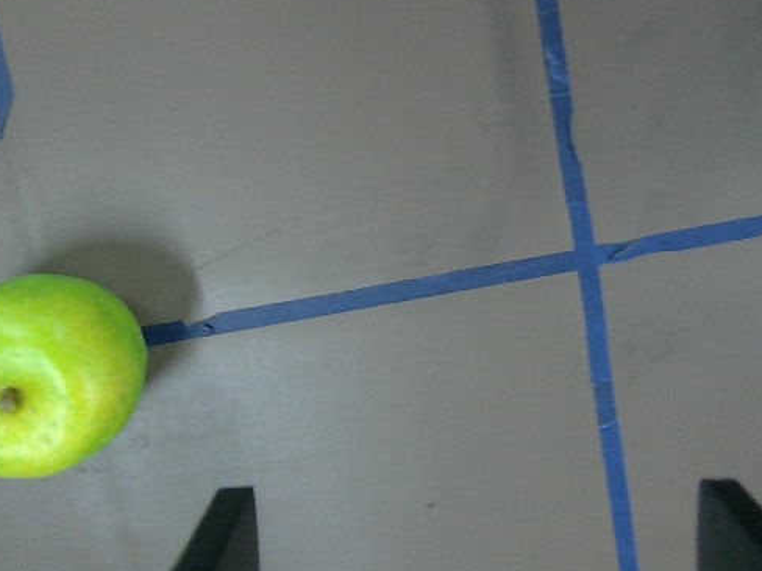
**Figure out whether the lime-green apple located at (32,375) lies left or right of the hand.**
left

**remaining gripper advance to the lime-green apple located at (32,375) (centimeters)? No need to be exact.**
11

